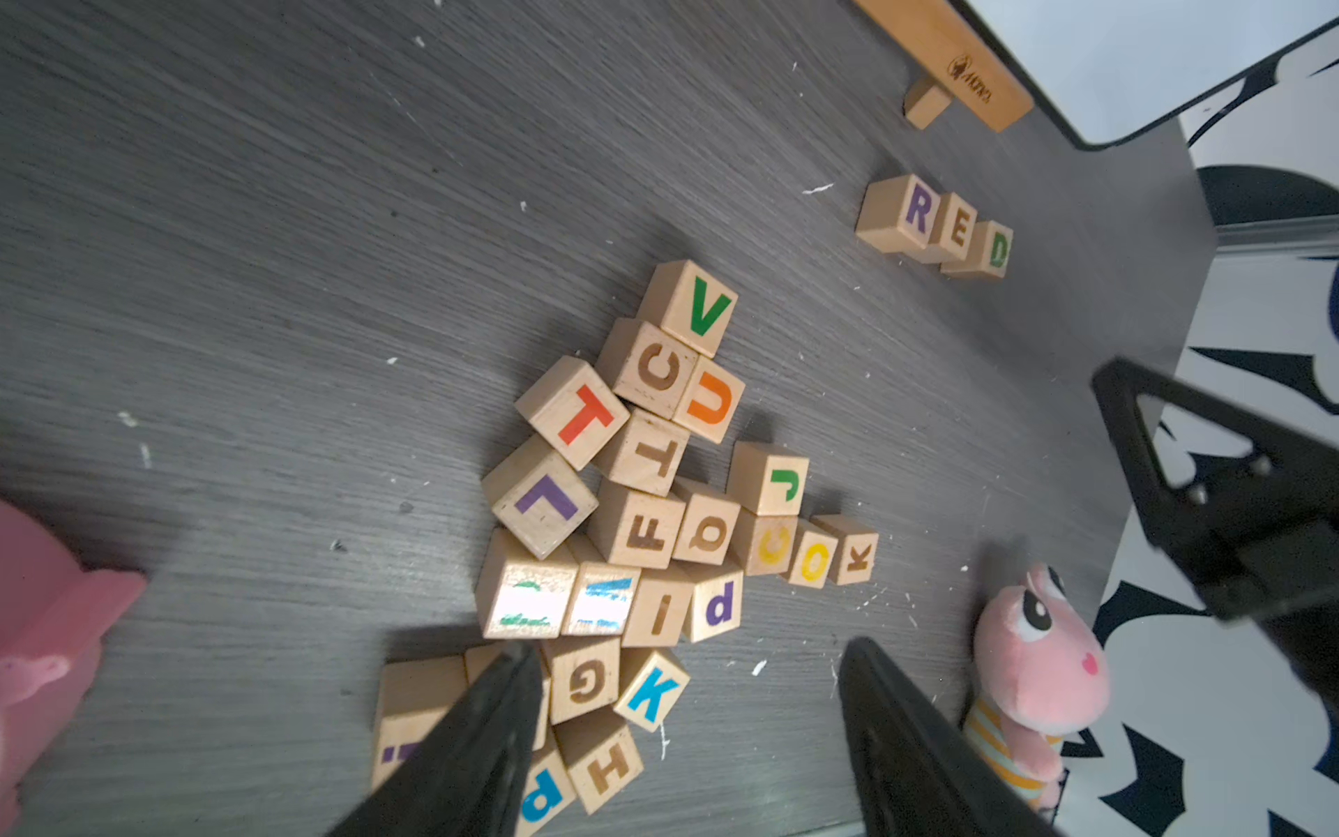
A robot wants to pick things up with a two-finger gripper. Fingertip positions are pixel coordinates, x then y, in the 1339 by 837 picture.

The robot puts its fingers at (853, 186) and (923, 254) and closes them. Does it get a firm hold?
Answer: No

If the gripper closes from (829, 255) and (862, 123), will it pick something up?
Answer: No

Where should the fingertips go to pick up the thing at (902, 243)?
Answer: [[868, 277], [899, 155]]

